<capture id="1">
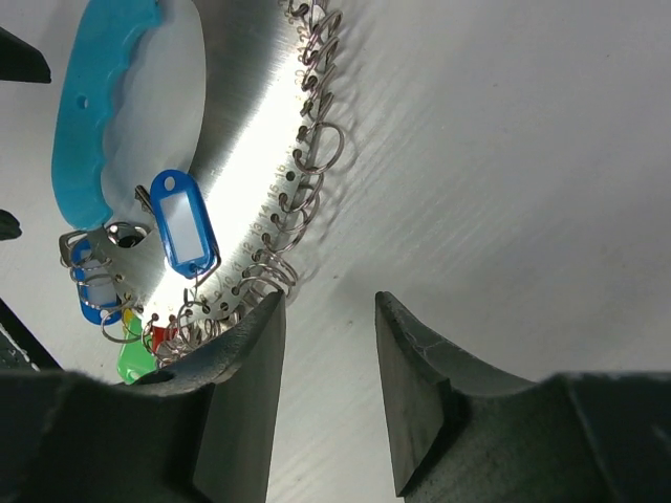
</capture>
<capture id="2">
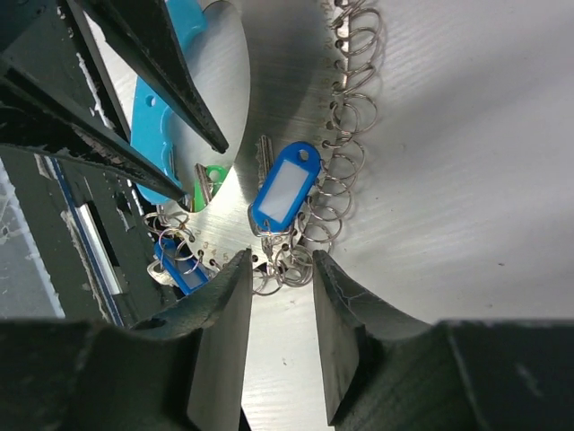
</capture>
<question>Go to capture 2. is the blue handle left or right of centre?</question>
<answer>left</answer>
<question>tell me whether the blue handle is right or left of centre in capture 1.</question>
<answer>left</answer>
